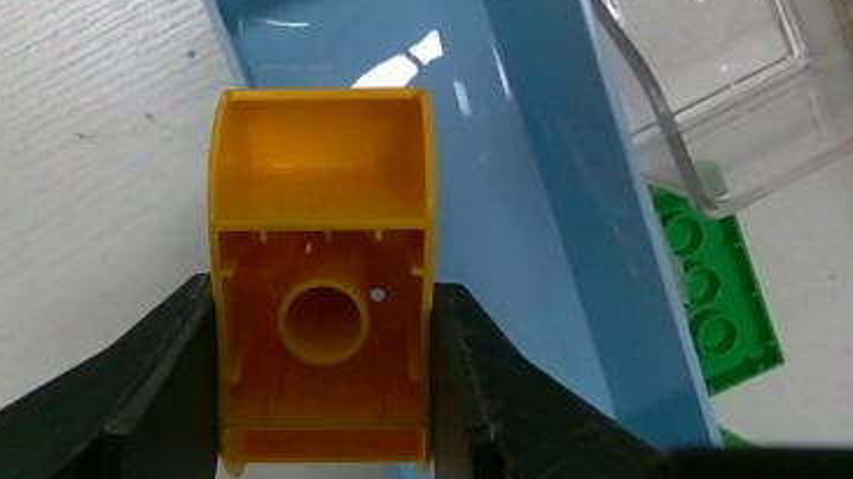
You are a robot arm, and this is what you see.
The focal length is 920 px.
* **the yellow lego at (318, 176) physical width:** 3 centimeters
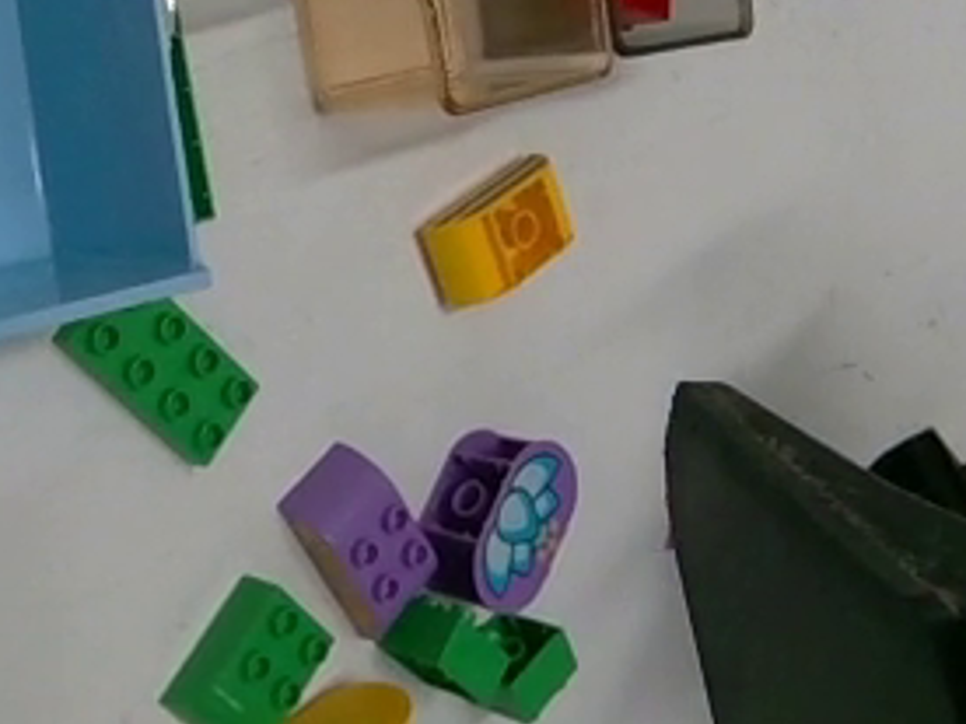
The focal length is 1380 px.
* **the purple lego at (348, 519) physical width:** 3 centimeters
